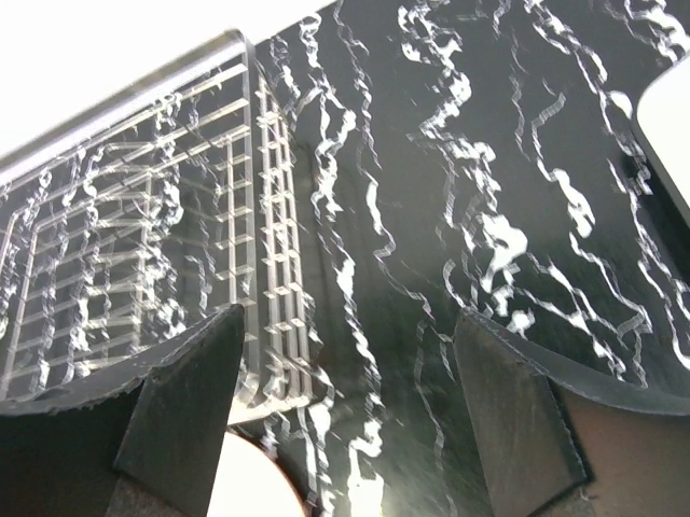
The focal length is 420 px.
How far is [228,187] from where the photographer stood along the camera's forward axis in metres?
0.445

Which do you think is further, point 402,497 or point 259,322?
point 402,497

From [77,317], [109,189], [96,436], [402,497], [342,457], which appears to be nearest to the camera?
[96,436]

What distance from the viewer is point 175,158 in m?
0.502

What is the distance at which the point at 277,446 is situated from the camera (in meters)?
0.320

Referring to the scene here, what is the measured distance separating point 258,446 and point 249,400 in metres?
0.125

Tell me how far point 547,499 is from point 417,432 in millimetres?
216

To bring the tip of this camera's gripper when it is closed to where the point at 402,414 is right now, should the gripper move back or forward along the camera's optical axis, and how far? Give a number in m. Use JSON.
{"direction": "forward", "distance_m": 0.141}

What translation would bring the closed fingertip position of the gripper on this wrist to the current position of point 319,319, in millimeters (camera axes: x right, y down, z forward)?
(-22, 26, 195)

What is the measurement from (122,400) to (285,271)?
0.300 m

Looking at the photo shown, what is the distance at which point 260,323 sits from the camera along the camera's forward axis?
0.766ft

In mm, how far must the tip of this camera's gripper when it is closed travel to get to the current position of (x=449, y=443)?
171

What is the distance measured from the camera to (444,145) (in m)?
0.354

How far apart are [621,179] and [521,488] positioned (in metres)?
0.268

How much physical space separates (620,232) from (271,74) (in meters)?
0.394

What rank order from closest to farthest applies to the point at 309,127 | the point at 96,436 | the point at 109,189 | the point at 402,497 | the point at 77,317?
the point at 96,436 → the point at 402,497 → the point at 309,127 → the point at 77,317 → the point at 109,189

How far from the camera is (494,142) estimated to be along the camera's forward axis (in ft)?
1.101

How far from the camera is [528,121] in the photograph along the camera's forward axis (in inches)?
12.99

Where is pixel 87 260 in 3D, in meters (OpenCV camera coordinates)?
(-0.314, -0.004, 0.503)

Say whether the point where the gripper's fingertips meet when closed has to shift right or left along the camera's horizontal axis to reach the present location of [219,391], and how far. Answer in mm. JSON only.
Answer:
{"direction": "left", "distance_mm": 36}

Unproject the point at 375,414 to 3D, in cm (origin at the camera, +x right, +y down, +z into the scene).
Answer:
(1.9, 10.7, 29.8)

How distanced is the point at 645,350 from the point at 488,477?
0.191 meters

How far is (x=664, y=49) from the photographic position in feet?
1.004

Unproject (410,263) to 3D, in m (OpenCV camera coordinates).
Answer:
(0.047, 0.000, 0.328)

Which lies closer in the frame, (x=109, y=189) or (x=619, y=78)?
(x=619, y=78)

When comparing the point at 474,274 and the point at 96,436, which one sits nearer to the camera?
the point at 96,436

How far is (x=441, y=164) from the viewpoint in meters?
0.349
